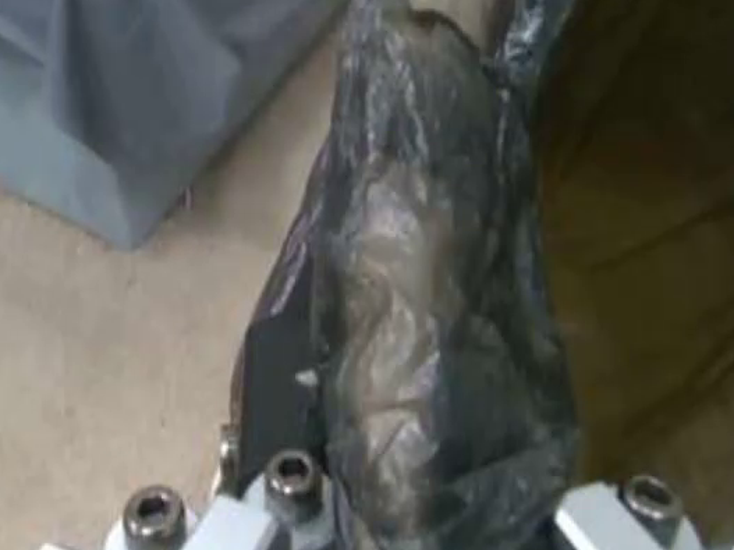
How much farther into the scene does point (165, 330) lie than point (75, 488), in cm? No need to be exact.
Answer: ~10 cm
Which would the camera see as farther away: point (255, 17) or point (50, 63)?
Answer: point (255, 17)
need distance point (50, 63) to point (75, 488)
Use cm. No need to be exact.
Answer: ~25 cm
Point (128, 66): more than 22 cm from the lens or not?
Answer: yes
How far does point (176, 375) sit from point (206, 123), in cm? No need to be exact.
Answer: ~17 cm
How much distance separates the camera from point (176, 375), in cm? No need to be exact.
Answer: ~59 cm
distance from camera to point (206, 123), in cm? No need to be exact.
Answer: ~58 cm
